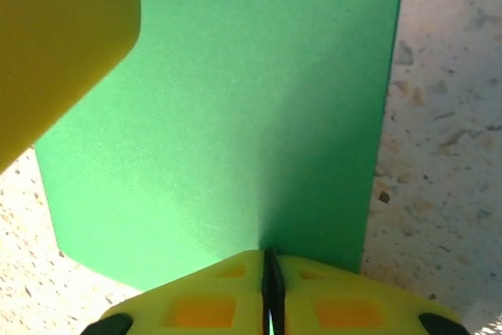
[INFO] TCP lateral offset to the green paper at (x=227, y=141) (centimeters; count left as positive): 1.0
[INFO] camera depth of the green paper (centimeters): 8.4
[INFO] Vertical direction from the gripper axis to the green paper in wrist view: up
